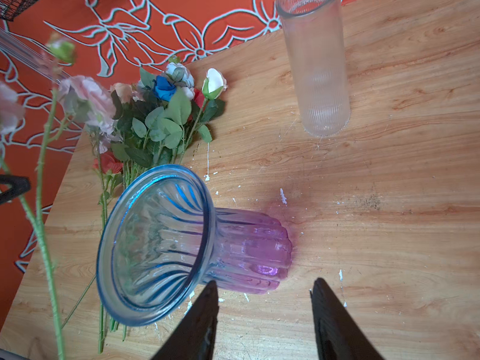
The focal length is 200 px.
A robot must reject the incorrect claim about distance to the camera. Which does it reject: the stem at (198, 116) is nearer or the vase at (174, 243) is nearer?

The stem is nearer.

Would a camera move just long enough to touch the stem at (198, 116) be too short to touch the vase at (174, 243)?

No.

